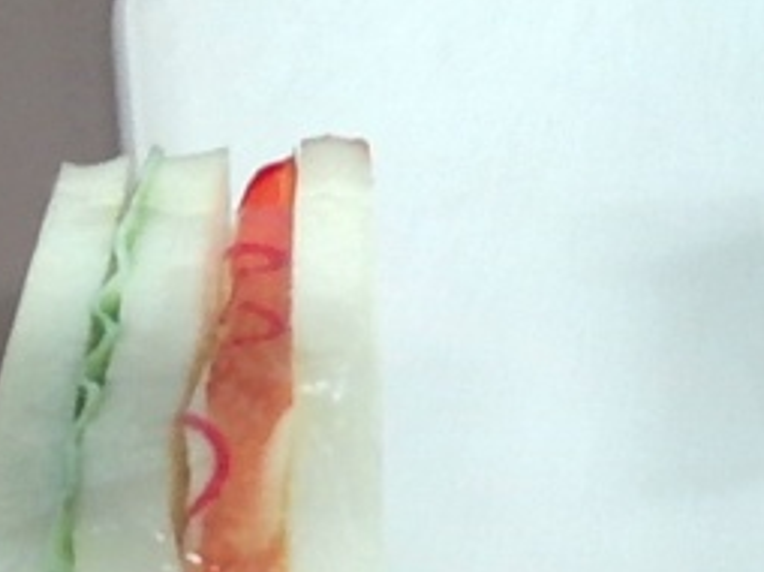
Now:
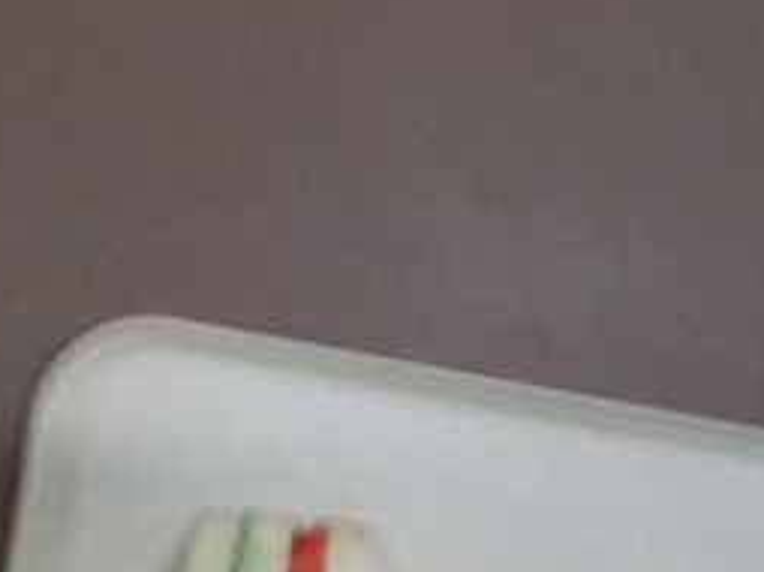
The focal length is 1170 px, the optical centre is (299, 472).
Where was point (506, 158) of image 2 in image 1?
out of view
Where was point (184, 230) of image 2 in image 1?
out of view
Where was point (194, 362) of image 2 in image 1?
out of view
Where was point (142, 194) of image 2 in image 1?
out of view
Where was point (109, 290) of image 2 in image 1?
out of view
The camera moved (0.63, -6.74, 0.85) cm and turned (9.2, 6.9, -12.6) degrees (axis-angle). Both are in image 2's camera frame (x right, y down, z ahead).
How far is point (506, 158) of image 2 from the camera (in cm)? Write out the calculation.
Same point in image 1: out of view, so can't triangulate
Depth by eye ≈ 33.4 cm
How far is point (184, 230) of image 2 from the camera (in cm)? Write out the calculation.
Same point in image 1: out of view, so can't triangulate
Depth by eye ≈ 32.9 cm
